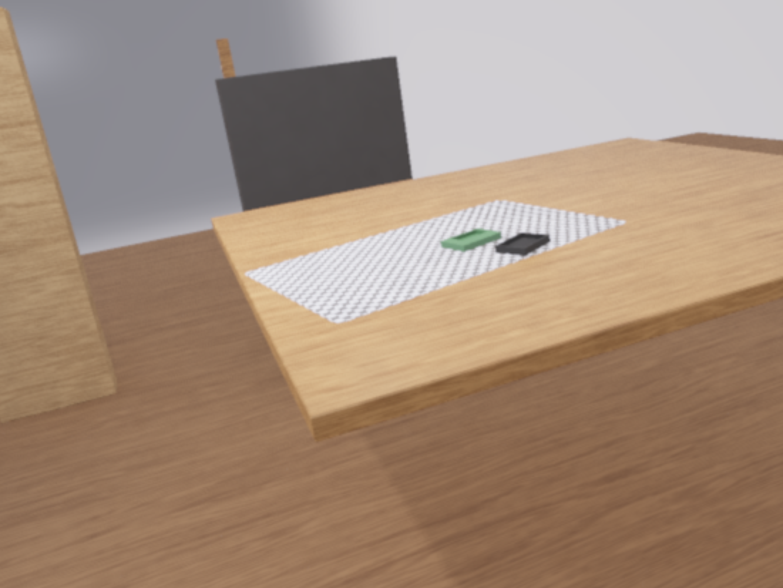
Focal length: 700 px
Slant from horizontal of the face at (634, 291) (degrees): 0
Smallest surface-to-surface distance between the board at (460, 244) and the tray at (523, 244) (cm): 4
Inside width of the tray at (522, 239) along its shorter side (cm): 5
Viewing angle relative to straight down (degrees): 71
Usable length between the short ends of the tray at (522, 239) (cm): 7
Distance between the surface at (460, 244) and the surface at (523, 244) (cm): 10
